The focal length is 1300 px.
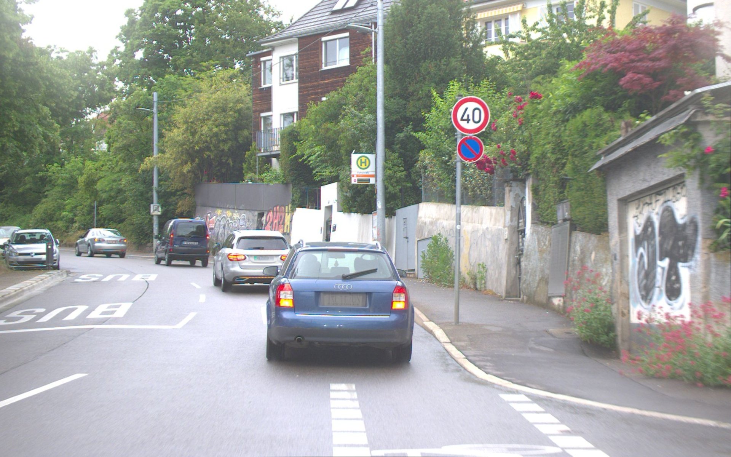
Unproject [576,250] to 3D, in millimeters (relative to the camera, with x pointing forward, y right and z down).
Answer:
(21678, 3553, 445)

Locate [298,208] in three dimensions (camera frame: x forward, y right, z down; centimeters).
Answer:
(5416, -268, -61)

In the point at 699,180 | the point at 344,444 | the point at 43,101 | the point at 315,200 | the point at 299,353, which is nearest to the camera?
the point at 344,444

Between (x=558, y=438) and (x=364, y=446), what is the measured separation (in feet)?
4.96

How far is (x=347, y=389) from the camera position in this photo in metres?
12.8

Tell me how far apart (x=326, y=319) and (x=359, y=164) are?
29329 mm

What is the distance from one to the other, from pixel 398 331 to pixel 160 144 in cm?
6174

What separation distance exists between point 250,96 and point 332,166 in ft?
66.0

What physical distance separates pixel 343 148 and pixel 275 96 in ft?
70.3

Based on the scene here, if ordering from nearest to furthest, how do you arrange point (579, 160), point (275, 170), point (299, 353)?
point (299, 353) → point (579, 160) → point (275, 170)

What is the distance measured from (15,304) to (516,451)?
2060 cm

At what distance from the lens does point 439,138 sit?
3279cm

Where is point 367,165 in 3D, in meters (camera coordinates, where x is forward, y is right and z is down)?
(39.83, 0.12, -1.77)

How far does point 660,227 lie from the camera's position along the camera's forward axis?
16.9 metres

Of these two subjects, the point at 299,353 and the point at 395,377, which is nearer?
the point at 395,377

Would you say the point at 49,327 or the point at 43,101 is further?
the point at 43,101

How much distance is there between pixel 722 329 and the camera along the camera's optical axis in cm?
1227

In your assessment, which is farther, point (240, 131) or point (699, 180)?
point (240, 131)

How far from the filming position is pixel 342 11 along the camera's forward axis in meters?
64.9

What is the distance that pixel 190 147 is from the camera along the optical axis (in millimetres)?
67461

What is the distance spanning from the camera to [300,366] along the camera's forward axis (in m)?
14.9

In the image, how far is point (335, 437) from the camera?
31.4 feet

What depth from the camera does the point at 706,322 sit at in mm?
14168
